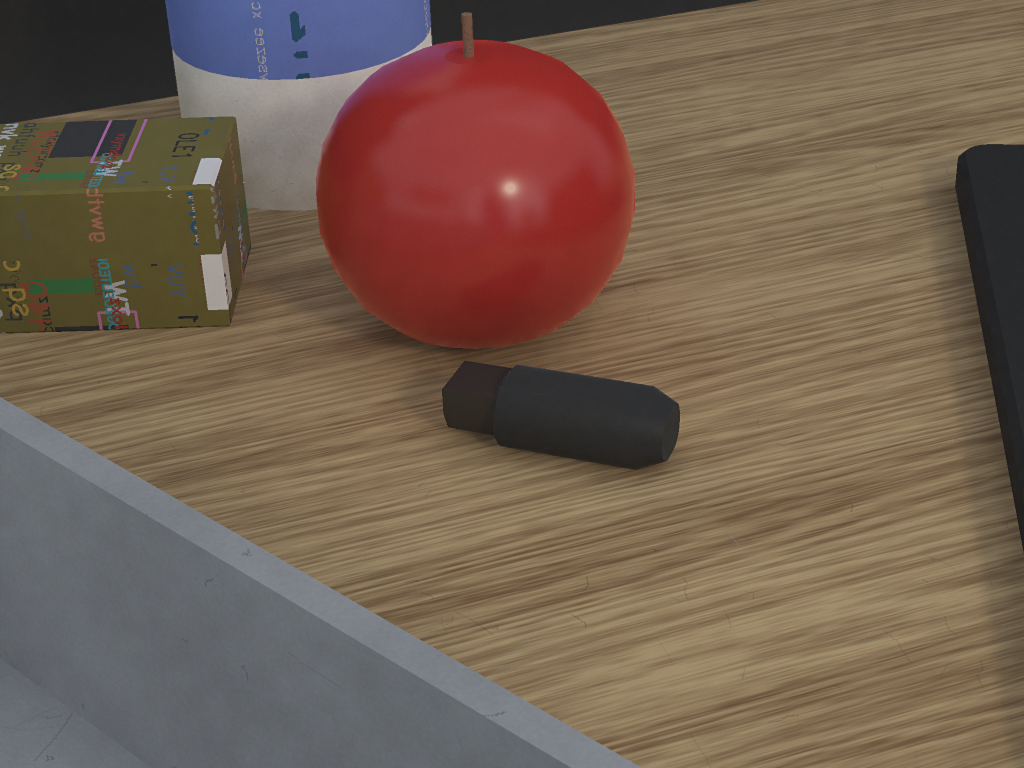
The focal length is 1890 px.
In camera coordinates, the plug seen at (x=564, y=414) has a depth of 416 mm.
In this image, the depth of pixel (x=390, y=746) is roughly 277 mm.
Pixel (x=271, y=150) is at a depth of 535 mm.
